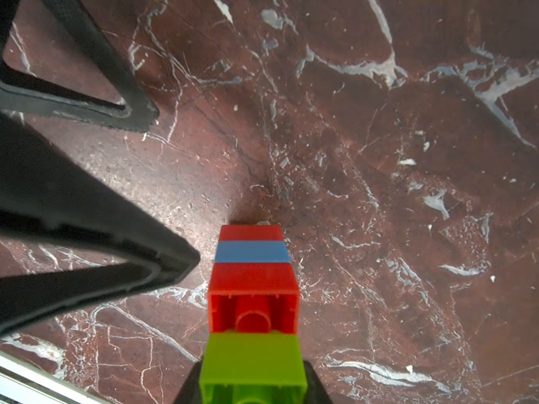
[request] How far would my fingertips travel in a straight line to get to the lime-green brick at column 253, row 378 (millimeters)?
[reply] Around 19mm, I'd say.
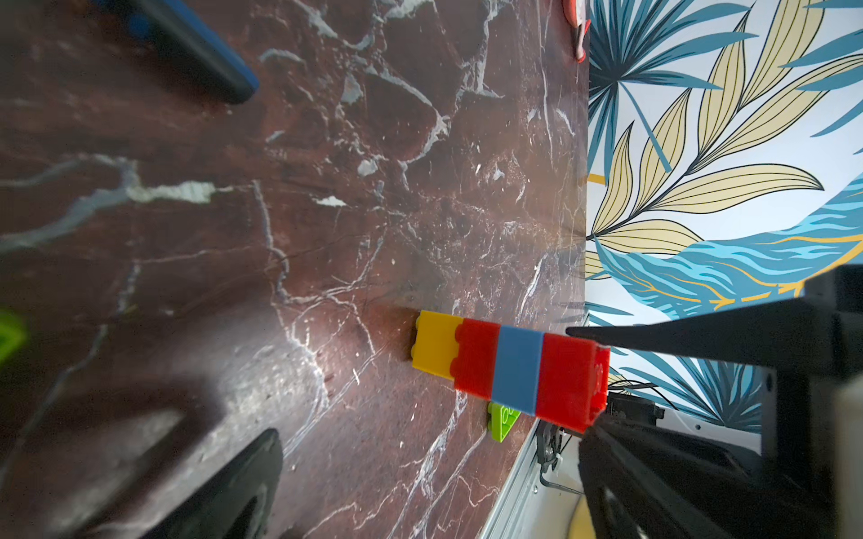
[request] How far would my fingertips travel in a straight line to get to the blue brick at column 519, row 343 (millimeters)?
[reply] Around 56mm, I'd say.
